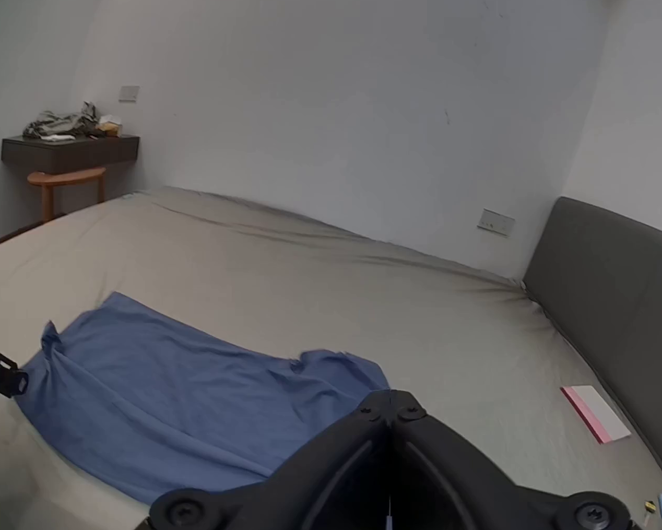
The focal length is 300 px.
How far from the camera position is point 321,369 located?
1.653ft

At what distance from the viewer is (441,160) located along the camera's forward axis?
1.208m

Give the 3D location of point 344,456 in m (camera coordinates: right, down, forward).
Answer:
(0.002, 0.052, 0.070)

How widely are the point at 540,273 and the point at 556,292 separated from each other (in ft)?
0.561

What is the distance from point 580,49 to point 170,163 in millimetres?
2231

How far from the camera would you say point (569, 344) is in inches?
31.34

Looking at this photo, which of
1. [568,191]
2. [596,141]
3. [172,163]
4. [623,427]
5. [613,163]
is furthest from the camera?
[172,163]

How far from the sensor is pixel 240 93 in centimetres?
126.5

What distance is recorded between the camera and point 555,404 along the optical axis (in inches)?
20.53

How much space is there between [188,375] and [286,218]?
962 millimetres

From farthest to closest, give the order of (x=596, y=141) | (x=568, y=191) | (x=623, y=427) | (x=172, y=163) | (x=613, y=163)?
(x=172, y=163) > (x=568, y=191) > (x=596, y=141) > (x=613, y=163) > (x=623, y=427)

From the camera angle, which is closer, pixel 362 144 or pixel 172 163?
pixel 362 144

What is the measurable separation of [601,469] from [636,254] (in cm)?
65.6

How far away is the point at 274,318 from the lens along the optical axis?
2.230 feet

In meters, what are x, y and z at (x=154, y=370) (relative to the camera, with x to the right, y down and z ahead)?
(-0.319, 0.178, 0.452)

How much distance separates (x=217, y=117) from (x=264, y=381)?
4.366 feet

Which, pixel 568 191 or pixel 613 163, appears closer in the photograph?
pixel 613 163

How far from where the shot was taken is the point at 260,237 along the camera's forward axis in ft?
3.603

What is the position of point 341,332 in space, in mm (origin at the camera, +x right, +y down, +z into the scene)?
(22, 157, 685)

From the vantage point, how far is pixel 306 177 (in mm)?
1355

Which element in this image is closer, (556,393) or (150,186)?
(556,393)

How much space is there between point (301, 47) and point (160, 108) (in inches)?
33.49

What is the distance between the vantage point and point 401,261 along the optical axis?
119.3cm
